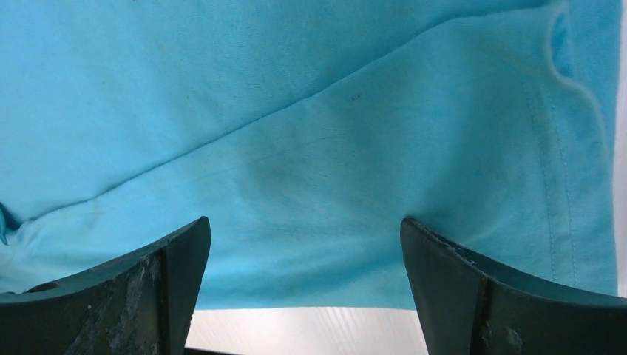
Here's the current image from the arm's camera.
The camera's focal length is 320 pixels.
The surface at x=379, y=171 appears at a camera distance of 14.1 cm.
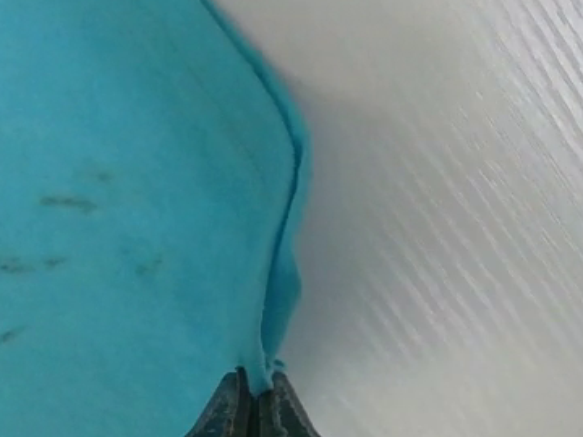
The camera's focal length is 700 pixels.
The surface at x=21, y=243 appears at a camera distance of 19.2 cm.
